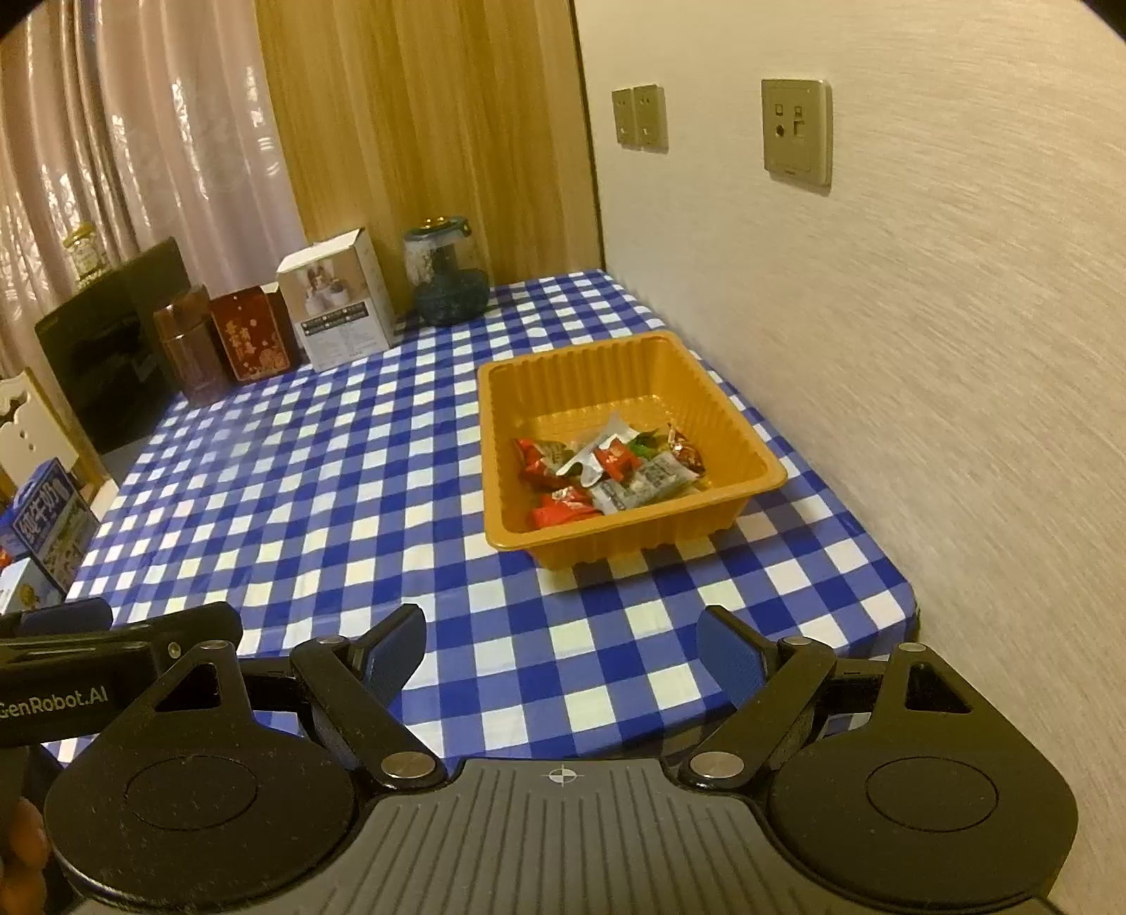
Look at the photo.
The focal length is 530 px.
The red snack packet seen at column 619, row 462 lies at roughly 17.3 inches from the camera.
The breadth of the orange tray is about 8.5 inches.
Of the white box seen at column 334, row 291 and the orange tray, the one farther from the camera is the white box.
